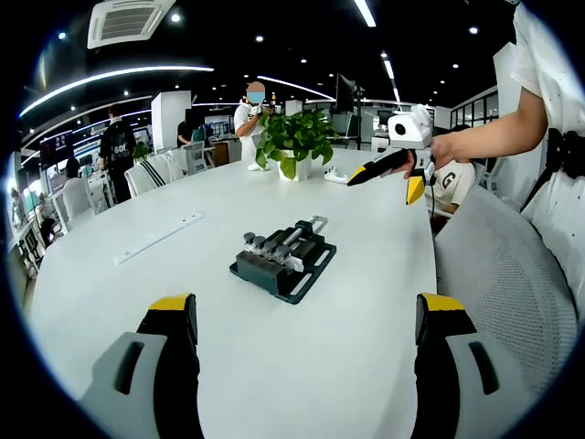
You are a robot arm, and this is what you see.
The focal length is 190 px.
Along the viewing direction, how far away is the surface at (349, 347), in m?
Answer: About 0.182 meters.
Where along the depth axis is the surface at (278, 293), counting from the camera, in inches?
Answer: About 10.0 inches.
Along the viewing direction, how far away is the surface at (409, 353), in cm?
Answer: About 16.0 centimeters.
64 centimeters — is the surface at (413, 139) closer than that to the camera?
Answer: Yes.
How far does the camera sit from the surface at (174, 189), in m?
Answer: About 0.778 meters.
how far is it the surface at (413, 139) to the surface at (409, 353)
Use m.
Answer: About 0.333 meters.
